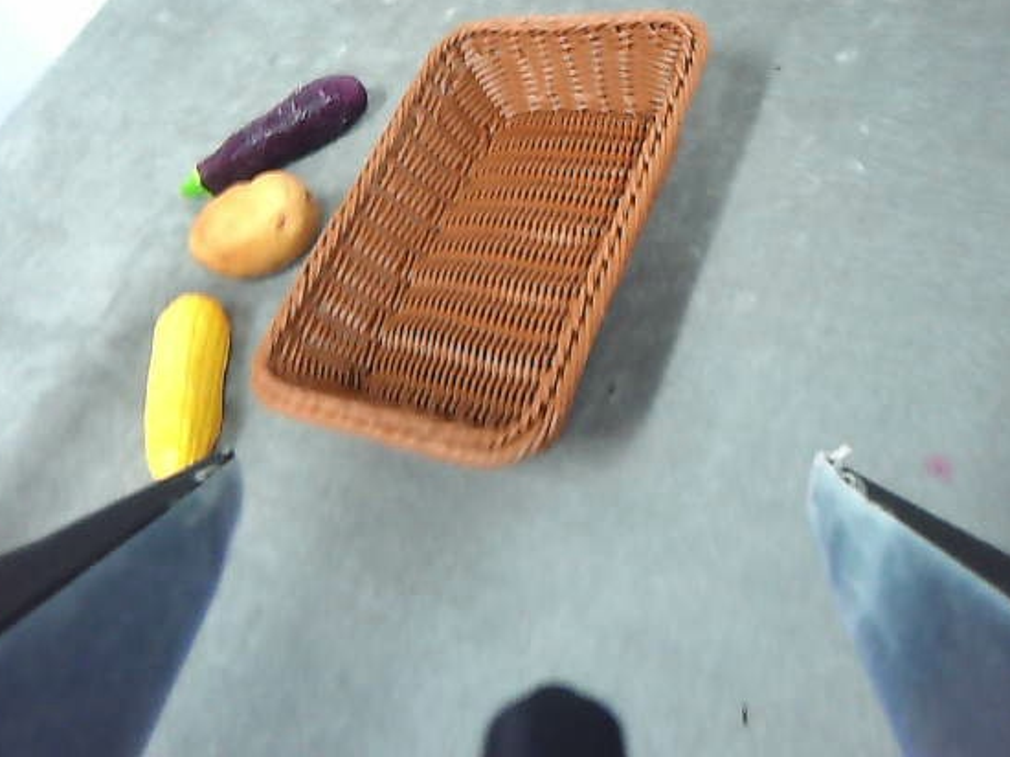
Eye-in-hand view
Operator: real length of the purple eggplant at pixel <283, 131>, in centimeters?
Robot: roughly 14.6 cm
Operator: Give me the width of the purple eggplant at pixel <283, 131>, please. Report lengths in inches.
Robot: roughly 1.6 in
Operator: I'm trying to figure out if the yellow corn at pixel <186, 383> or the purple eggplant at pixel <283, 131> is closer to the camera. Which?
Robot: the yellow corn
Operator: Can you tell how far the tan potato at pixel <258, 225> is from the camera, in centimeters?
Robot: roughly 55.1 cm
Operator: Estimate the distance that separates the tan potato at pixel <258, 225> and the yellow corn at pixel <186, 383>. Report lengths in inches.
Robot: roughly 4.5 in
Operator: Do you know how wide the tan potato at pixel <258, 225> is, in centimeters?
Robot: roughly 8.9 cm
